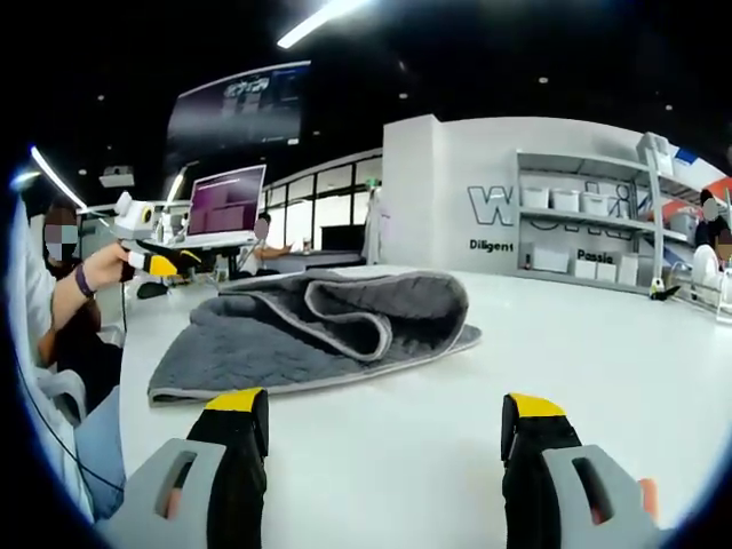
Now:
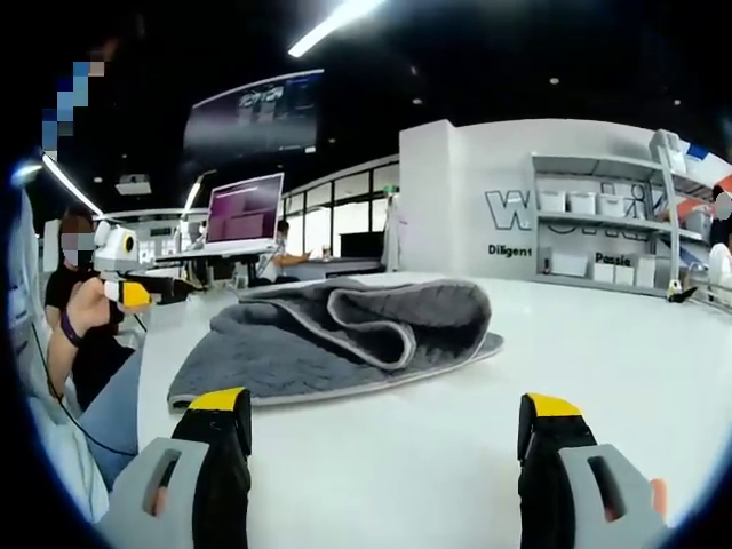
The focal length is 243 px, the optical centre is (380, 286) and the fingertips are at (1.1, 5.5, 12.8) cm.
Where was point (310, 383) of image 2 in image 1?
[288, 375]
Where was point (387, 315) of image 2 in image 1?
[363, 306]
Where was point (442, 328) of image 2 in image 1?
[418, 320]
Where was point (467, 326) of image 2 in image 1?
[443, 318]
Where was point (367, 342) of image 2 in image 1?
[344, 333]
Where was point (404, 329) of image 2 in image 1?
[380, 321]
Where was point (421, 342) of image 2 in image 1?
[397, 333]
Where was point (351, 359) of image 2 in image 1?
[328, 350]
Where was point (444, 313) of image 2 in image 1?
[421, 304]
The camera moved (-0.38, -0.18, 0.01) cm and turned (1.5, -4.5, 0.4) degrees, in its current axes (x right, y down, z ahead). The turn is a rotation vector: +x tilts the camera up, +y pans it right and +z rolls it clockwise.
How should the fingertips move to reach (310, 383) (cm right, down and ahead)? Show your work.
Same point in image 1: (288, 375)
Lens distortion: small
Corrected for the turn = (288, 375) rotated by (-1.5, 4.5, -0.4) degrees = (309, 380)
Disparity in y = 380 - 383 = -3 px, too small to triangulate
Depth by eye: about 17.5 cm
Right of the camera: about -5.5 cm
Down from the camera: about 7.7 cm
Offset = (right, down, depth) - fingertips = (-5.5, 7.7, 17.5) - (1.1, 5.5, 12.8) = (-6.6, 2.2, 4.7) cm
Between the fingers? no
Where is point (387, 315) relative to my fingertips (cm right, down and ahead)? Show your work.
Same point in image 1: (363, 306)
Lens distortion: small
Corrected for the turn = (363, 306) rotated by (-1.5, 4.5, -0.4) degrees = (382, 312)
Disparity in x = 382 - 387 = -5 px, too small to triangulate
Depth by eye: about 25.3 cm
Right of the camera = (x - centre x) * depth / focal length = (387 - 380) * 25.3 / 243 = 0.7 cm
Down from the camera = (y - centre y) * depth / focal length = (315 - 286) * 25.3 / 243 = 3.0 cm
Offset = (right, down, depth) - fingertips = (0.7, 3.0, 25.3) - (1.1, 5.5, 12.8) = (-0.4, -2.5, 12.5) cm
Between the fingers? no
